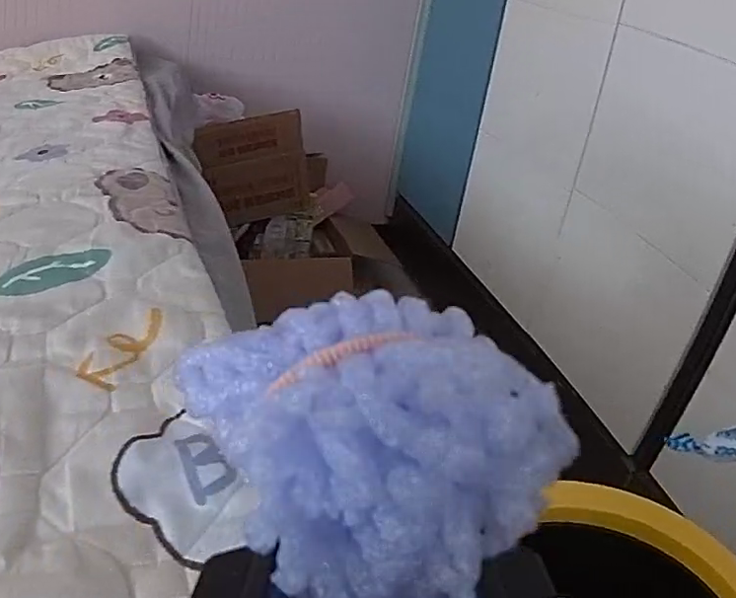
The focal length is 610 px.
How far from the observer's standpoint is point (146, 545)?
0.257 meters

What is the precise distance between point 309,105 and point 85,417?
55.67 inches

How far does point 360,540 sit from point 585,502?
0.337 meters

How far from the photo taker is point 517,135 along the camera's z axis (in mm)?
1208

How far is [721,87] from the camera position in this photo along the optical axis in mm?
718

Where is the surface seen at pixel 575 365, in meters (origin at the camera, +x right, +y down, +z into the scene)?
(0.383, 0.118, 1.069)

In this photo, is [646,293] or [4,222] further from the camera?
[646,293]

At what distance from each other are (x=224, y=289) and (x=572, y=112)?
0.789 metres

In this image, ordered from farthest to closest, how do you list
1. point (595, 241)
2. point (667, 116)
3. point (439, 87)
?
point (439, 87) > point (595, 241) > point (667, 116)

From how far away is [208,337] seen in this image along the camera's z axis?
16.15 inches

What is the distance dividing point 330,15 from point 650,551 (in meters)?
1.481

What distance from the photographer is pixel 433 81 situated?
1531 mm

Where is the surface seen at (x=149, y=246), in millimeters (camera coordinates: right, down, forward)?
(-188, -48, 500)

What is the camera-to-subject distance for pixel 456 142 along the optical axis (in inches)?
57.18

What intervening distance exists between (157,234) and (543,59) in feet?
2.905

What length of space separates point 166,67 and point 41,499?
4.005ft

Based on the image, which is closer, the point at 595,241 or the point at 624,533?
the point at 624,533

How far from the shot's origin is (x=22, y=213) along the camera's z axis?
1.758 ft

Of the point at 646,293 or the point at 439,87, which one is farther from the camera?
the point at 439,87

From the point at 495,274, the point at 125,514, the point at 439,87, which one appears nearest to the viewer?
the point at 125,514

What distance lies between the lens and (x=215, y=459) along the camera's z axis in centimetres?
30.9

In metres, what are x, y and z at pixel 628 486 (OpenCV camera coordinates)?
(0.442, 0.310, 0.920)

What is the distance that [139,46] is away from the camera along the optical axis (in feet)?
4.485
